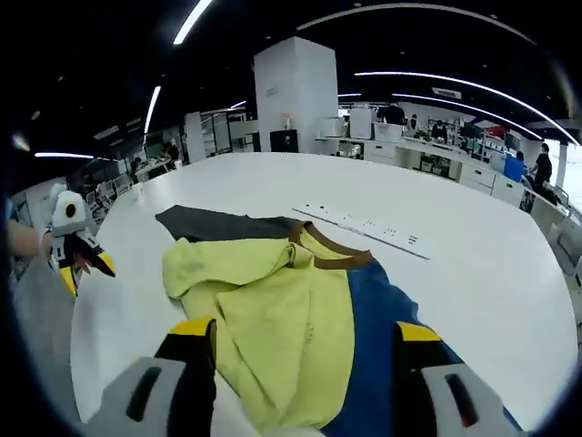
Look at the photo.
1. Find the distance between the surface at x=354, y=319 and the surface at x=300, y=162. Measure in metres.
roughly 0.804 m
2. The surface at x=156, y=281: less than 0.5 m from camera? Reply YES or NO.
YES
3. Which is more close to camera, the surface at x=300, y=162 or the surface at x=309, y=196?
the surface at x=309, y=196
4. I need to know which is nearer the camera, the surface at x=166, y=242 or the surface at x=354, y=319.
the surface at x=354, y=319
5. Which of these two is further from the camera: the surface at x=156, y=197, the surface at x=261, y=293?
the surface at x=156, y=197
